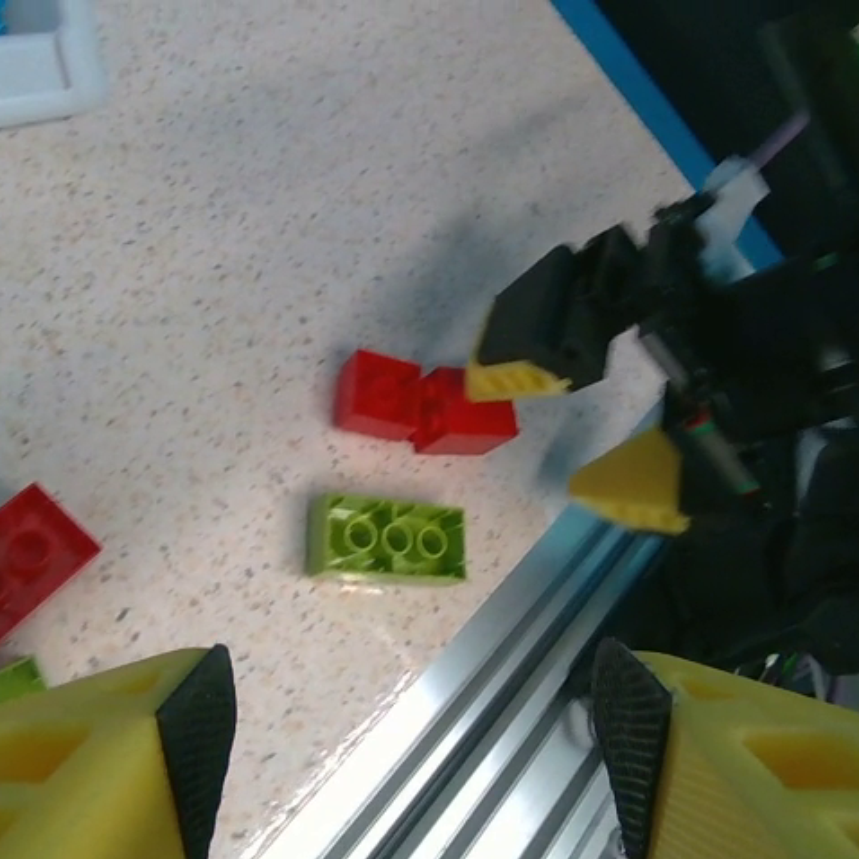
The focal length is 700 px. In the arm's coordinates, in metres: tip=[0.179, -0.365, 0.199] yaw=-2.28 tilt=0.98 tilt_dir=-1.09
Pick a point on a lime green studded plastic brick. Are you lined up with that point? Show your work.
Lime green studded plastic brick: pixel (378, 540)
Where the gripper would land, going straight down: (162, 710)
Gap right in the image ~ 0.072 m
Gap up in the image ~ 0.065 m
Image right, in the arm's axes = (cos(yaw), sin(yaw)) = (cos(-2.28), sin(-2.28)) = (-0.651, -0.759)
Image up, in the arm's axes = (-sin(yaw), cos(yaw)) = (0.759, -0.651)
Move = gap right * image right + gap up * image up = 0.072 * (-0.651, -0.759) + 0.065 * (0.759, -0.651) = (0.002, -0.097) m
Target = tip + move = (0.179, -0.365) + (0.002, -0.097) = (0.181, -0.462) m
Length of the move = sqrt(0.002**2 + (-0.097)**2) = 0.097 m
Lined up (within 0.02 m)? 0.097 >= 0.02, so no
